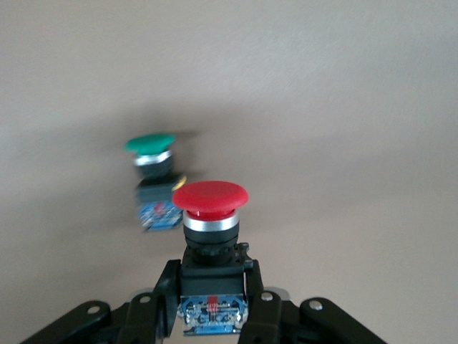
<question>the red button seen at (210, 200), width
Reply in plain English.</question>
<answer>3.9 cm</answer>
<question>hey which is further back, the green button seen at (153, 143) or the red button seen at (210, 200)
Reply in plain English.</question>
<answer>That would be the green button.</answer>
